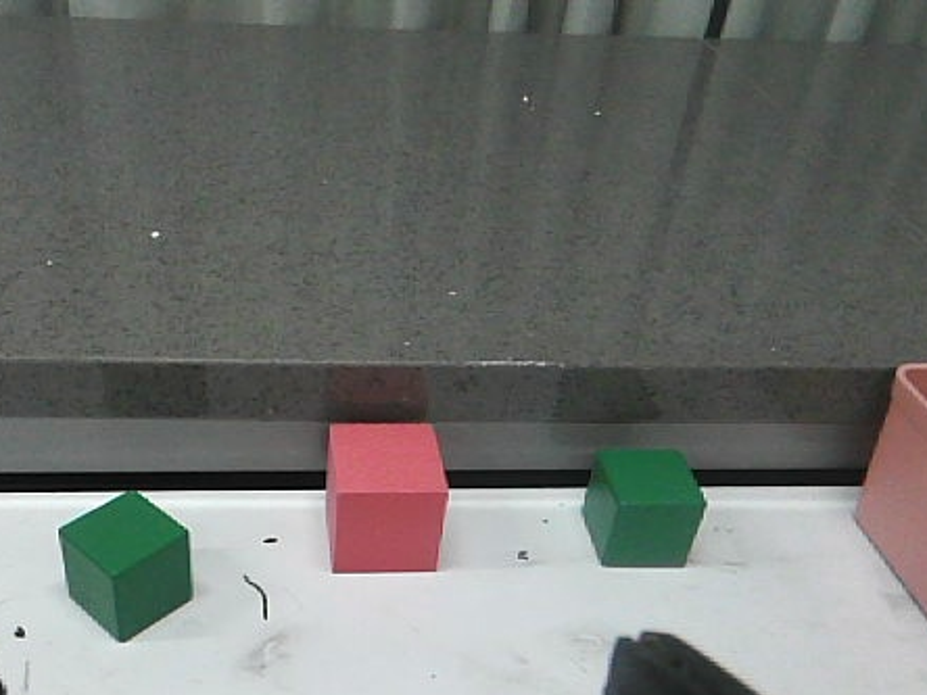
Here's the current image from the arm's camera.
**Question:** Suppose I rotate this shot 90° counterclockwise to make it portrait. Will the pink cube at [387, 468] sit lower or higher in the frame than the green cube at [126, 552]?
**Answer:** higher

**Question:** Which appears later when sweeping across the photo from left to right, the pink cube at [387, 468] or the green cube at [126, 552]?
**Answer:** the pink cube

